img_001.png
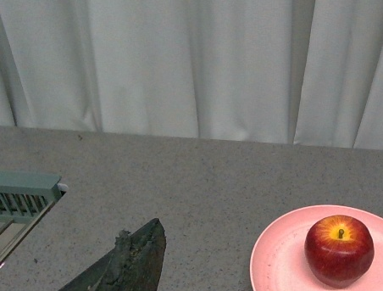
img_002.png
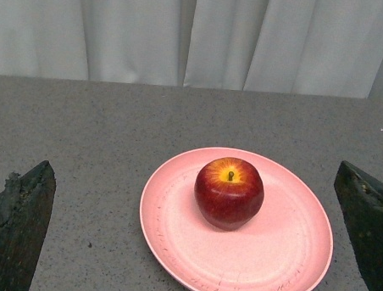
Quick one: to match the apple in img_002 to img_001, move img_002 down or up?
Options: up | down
down
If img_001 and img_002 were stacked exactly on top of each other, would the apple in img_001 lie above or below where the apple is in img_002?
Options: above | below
below
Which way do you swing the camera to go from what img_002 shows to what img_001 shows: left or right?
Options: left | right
left
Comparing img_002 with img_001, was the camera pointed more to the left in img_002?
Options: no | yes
no
